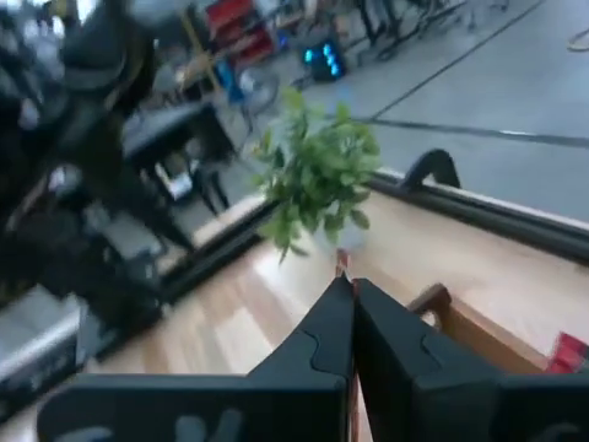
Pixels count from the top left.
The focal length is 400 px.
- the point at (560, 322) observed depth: 27 cm
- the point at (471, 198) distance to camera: 40 cm
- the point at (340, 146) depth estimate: 39 cm
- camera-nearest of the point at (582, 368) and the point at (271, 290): The point at (582, 368)
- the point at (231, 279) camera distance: 52 cm
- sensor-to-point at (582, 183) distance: 154 cm
